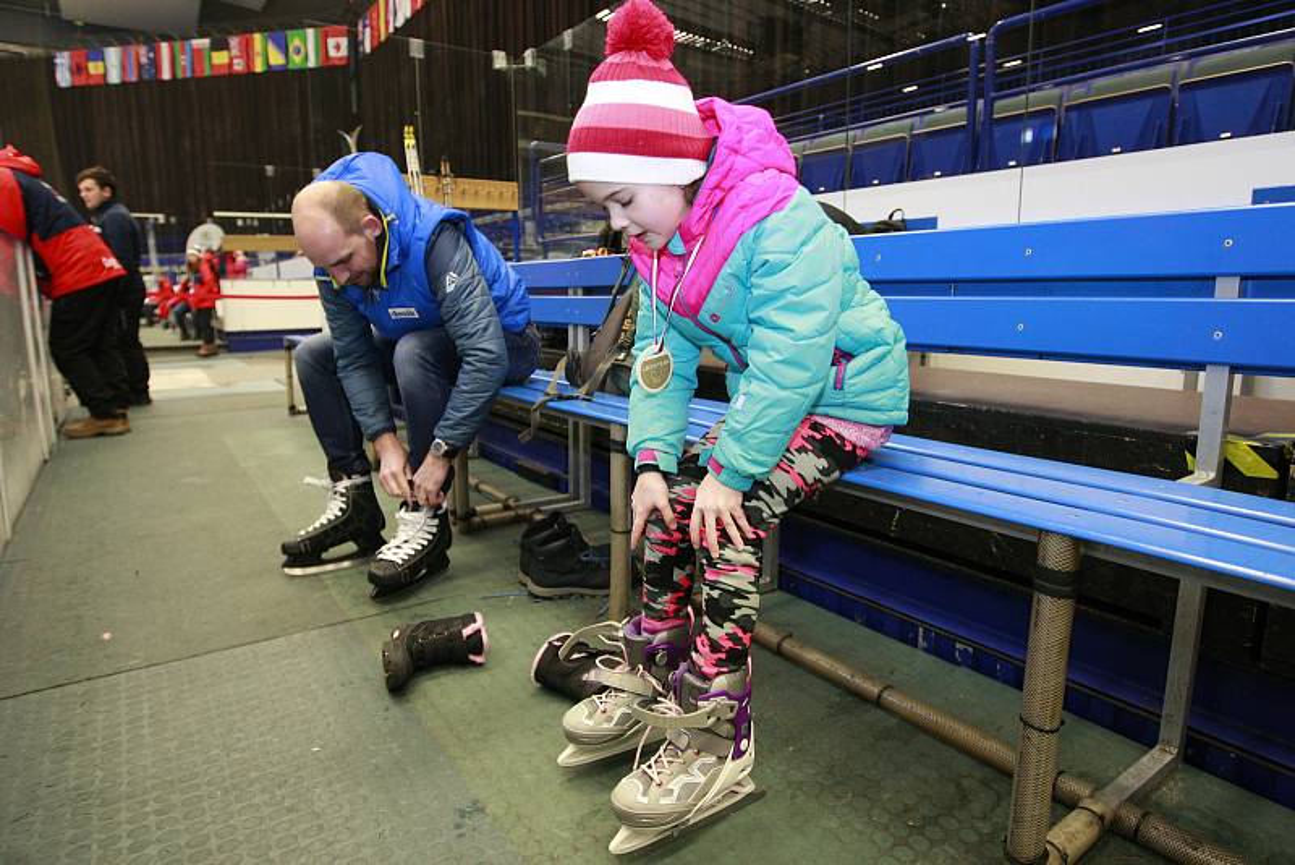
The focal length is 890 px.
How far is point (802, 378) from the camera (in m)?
1.163
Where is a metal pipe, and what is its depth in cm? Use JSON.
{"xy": [620, 527], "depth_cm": 172.7}
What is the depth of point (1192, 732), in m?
1.384
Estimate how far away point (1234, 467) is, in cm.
134.3
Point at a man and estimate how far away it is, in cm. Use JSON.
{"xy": [407, 344], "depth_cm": 201.9}
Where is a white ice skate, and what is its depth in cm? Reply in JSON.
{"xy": [688, 762], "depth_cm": 126.9}
